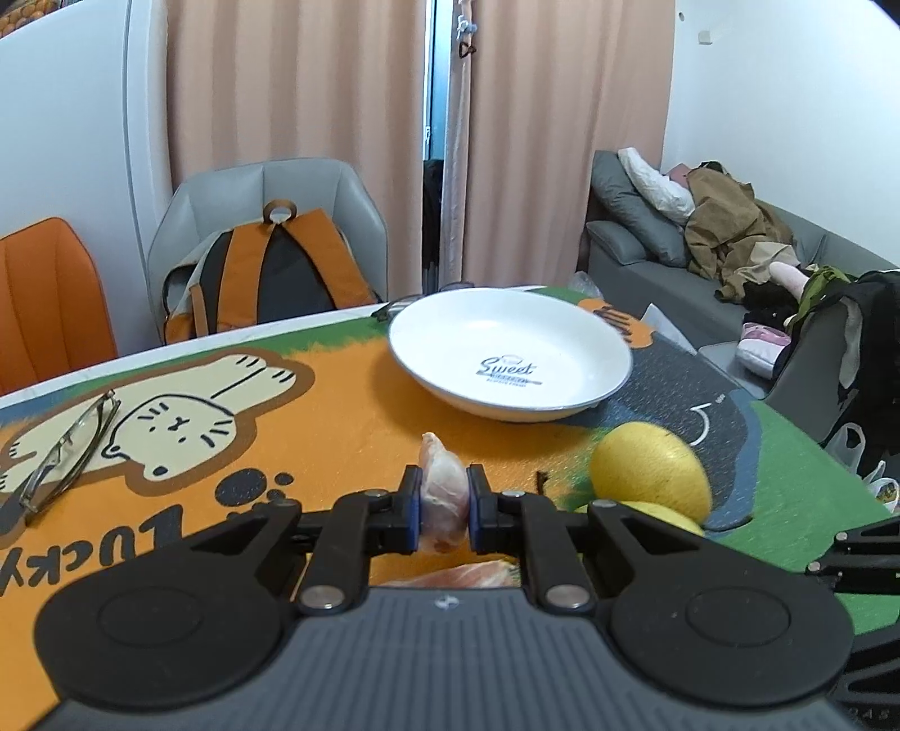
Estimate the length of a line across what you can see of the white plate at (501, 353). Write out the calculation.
Physical size ≈ 19.4 cm
Edge pixels: (388, 339), (630, 371)
Size in the image = √((630 - 388)² + (371 - 339)²) = 244 px
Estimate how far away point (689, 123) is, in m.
1.912
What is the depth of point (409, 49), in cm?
114.8
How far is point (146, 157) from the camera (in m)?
0.664
